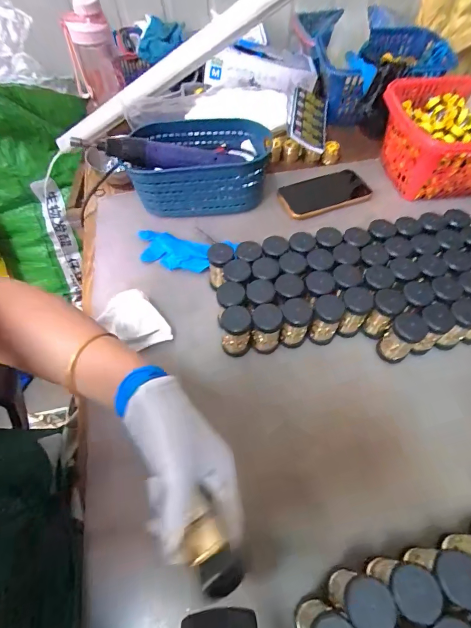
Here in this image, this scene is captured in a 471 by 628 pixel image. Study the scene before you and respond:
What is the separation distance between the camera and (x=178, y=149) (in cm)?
50.2

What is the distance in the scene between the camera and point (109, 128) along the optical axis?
62.3 cm

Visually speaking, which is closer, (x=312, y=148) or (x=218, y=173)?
(x=218, y=173)

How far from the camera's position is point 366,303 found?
387mm

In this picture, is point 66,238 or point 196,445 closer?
point 196,445

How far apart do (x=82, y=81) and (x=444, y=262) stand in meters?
0.680

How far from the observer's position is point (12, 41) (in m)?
0.725

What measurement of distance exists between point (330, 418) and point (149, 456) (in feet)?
0.709

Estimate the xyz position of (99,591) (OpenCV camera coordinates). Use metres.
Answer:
(-0.122, 0.249, 0.302)

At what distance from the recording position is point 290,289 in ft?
1.299

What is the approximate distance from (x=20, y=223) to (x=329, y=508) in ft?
2.675

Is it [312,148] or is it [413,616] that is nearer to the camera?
[413,616]

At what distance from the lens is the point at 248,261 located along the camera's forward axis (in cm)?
41.6

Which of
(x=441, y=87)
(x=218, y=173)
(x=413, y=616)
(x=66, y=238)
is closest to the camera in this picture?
(x=413, y=616)

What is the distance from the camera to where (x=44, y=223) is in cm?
76.2

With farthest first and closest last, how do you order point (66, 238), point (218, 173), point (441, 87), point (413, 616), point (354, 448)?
point (66, 238)
point (441, 87)
point (218, 173)
point (354, 448)
point (413, 616)

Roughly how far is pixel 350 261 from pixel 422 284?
86 millimetres

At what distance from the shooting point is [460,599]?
240 mm

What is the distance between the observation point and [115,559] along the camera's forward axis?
1.037ft

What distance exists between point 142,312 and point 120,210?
9.40 inches

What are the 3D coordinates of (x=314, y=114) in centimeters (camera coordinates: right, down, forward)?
(14.6, -36.8, 62.1)

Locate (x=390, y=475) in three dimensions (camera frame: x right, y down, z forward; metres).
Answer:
(0.166, 0.173, 0.360)

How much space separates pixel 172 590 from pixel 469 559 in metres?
0.247
